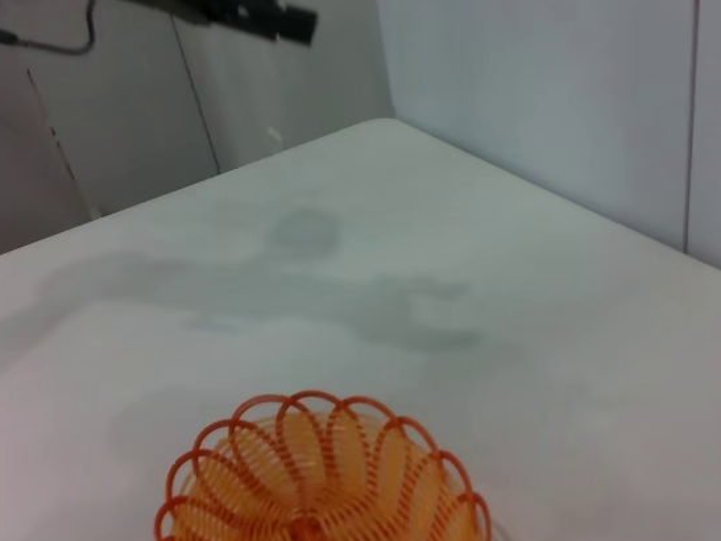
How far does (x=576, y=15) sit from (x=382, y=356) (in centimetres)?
28.3

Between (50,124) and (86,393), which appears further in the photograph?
(50,124)

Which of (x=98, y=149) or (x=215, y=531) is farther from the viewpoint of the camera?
(x=98, y=149)

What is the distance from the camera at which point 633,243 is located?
2.008 feet

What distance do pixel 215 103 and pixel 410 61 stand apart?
3.392 feet

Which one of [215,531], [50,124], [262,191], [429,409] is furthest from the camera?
[50,124]

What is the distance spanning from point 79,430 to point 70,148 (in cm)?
129.8

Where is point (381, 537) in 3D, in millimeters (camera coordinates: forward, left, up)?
(393, -10, -130)

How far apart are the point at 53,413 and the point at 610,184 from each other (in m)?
0.440

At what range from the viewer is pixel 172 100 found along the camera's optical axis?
1.775 metres

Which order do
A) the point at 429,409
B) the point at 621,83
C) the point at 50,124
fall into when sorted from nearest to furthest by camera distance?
the point at 429,409 → the point at 621,83 → the point at 50,124

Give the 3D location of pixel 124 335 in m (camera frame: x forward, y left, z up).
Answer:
(0.607, 0.177, -0.049)

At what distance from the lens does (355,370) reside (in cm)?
53.4

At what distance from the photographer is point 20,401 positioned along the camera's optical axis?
55.9 cm

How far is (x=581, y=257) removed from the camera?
60.6 centimetres

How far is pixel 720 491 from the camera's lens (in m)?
0.411

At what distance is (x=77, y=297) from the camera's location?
2.176 ft

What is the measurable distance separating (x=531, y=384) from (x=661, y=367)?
0.080m

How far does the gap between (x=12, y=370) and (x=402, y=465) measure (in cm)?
33.4

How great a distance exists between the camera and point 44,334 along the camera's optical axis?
0.624 meters

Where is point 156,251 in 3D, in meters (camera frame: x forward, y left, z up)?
(0.714, 0.181, 0.017)

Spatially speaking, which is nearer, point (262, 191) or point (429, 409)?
point (429, 409)

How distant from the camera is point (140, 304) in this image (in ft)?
2.106
